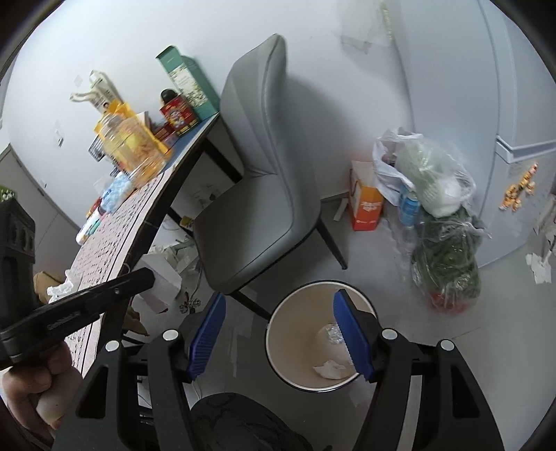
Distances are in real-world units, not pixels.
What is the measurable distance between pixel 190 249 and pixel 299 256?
2.594 ft

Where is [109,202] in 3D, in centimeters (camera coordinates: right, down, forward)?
(-49.1, -10.5, 47.6)

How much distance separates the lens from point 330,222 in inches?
42.54

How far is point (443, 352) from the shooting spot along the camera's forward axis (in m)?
0.057

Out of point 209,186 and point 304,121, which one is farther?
point 209,186

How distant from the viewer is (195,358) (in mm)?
69

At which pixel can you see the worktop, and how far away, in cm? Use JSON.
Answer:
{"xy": [104, 243], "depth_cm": 38.0}

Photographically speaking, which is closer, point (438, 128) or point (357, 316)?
point (357, 316)

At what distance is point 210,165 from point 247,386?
1.053 m

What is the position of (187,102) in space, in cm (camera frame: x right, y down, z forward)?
(-34.1, -51.1, 63.0)

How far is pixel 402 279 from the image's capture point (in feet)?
2.479

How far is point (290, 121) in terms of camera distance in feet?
1.350

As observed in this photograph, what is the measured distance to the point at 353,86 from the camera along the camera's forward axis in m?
0.634

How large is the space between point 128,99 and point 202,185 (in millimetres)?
630

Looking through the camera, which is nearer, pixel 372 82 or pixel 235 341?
pixel 372 82

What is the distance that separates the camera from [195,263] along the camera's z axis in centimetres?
133.6

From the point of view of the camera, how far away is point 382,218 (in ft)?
3.167

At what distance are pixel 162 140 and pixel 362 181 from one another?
0.826 metres
